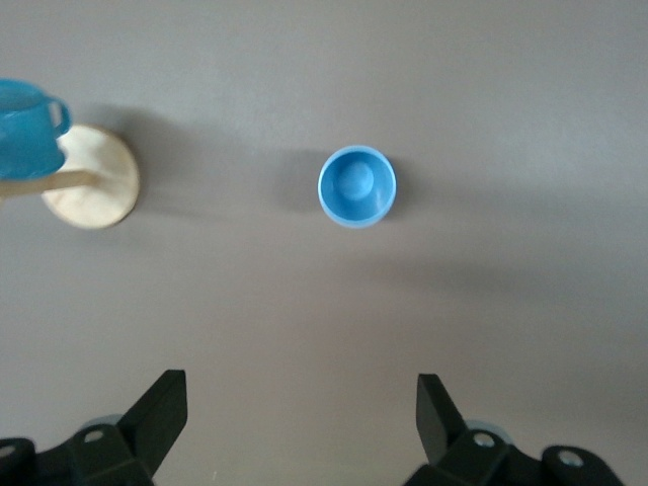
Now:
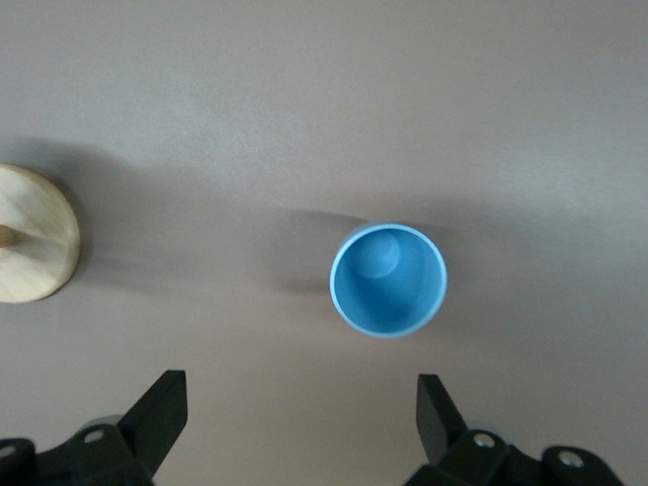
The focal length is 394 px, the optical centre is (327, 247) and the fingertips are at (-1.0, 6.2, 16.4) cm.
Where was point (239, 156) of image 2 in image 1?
[252, 111]
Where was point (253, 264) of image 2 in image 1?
[265, 192]
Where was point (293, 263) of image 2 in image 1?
[294, 189]
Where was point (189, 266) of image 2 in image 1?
[219, 196]
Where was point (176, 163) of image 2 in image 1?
[207, 118]
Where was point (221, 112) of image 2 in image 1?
[238, 79]
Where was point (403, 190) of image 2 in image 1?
[373, 131]
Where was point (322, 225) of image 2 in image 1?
[315, 160]
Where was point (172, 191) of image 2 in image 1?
[205, 140]
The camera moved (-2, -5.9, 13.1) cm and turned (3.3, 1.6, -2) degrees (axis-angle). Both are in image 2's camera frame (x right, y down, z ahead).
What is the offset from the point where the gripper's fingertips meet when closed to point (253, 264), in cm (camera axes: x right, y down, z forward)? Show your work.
In image 1: (265, 192)
Lens distortion: small
Corrected for the turn = (265, 192) rotated by (-3.3, -1.6, 2) degrees = (256, 212)
Parallax in y = 212 − 264 = -52 px
Pixels from centre = 212 − 247 = -35 px
Depth = (focal length × move down − pixels from centre × move ahead) / parallax = (394 × (-5.9) − (-35) × 13.1) / (-52) = (-2324.6 − (-458.5)) / (-52) = -1866.1 / (-52) = 35.9 cm
Right of the camera = (x − centre x) × depth / focal length = (253 − 327) × 35.9 / 394 = -6.7 cm
Down from the camera = (y − centre y) × depth / focal length = (264 − 247) × 35.9 / 394 = 1.5 cm
From the fingertips = (right, down, depth) − fingertips = (-6.7, 1.5, 35.9) − (-1.0, 6.2, 16.4) = (-5.7, -4.7, 19.5) cm
Would the fingertips close on that exact spot? no
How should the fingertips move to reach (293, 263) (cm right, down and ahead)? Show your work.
In image 1: (294, 189)
Lens distortion: small
Corrected for the turn = (294, 189) rotated by (-3.3, -1.6, 2) degrees = (285, 211)
Parallax in y = 211 − 263 = -52 px
Pixels from centre = 211 − 247 = -36 px
Depth = (focal length × move down − pixels from centre × move ahead) / parallax = (394 × (-5.9) − (-36) × 13.1) / (-52) = (-2324.6 − (-471.6)) / (-52) = -1853 / (-52) = 35.6 cm
Right of the camera = (x − centre x) × depth / focal length = (293 − 327) × 35.6 / 394 = -3.1 cm
Down from the camera = (y − centre y) × depth / focal length = (263 − 247) × 35.6 / 394 = 1.4 cm
From the fingertips = (right, down, depth) − fingertips = (-3.1, 1.4, 35.6) − (-1.0, 6.2, 16.4) = (-2.1, -4.8, 19.2) cm
Would the fingertips close on that exact spot? no
